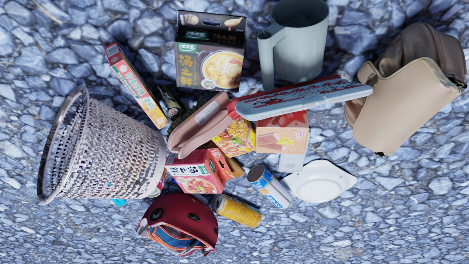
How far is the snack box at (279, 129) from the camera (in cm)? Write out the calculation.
Endpoints: (255, 131), (309, 131)
Actual size: about 10.2 cm
Size in the image = 309 - 255 = 54 px
Focal length: about 340 px
Depth = focal length * actual size / size in the image = 340 * 10.2 / 54 = 64.2 cm
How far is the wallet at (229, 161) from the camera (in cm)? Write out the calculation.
Endpoints: (205, 143), (238, 177)
Actual size: about 11.6 cm
Size in the image = sqrt((238 - 205)^2 + (177 - 143)^2) = 47 px
Depth = focal length * actual size / size in the image = 340 * 11.6 / 47 = 83.9 cm
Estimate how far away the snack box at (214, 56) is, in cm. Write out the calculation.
Endpoints: (210, 13), (210, 90)
Actual size: about 13.0 cm
Size in the image = 90 - 13 = 77 px
Depth = focal length * actual size / size in the image = 340 * 13.0 / 77 = 57.4 cm
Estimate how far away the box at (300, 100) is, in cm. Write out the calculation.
Endpoints: (228, 115), (366, 84)
Actual size: about 22.8 cm
Size in the image = sqrt((366 - 228)^2 + (115 - 84)^2) = 141 px
Depth = focal length * actual size / size in the image = 340 * 22.8 / 141 = 55.0 cm
